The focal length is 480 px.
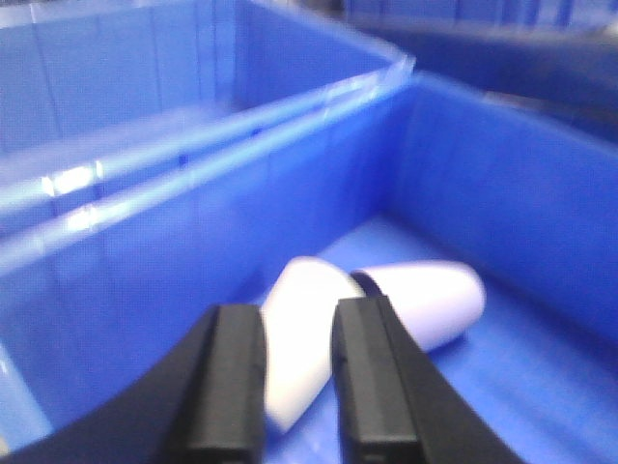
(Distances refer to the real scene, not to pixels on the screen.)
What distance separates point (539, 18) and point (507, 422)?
1.930 ft

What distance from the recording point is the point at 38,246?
0.817 ft

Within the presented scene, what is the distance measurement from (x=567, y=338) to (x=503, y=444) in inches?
16.34

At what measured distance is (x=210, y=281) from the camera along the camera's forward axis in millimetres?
366

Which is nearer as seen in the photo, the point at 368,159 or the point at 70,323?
the point at 70,323

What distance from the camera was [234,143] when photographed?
369mm

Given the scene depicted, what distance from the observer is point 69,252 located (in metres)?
0.258

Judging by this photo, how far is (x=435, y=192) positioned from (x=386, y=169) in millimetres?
56

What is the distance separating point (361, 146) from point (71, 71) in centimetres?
35.4

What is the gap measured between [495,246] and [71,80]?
0.501 meters

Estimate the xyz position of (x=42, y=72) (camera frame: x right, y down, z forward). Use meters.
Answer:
(-0.284, -0.152, 0.533)

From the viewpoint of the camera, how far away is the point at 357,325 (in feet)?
0.329

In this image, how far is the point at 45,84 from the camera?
542 millimetres

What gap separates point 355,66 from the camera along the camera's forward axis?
1.777 ft

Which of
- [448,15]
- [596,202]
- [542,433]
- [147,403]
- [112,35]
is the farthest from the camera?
[448,15]

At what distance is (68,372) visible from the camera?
297mm

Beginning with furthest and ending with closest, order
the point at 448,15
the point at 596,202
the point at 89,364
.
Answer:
the point at 448,15
the point at 596,202
the point at 89,364

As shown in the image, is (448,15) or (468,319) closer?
(468,319)

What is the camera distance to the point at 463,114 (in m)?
0.441

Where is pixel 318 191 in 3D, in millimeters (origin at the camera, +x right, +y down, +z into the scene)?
(18, -15, 420)

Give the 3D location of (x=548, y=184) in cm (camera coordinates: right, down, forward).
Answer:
(21.4, -2.1, 41.1)

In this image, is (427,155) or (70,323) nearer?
(70,323)

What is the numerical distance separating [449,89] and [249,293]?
0.860 feet
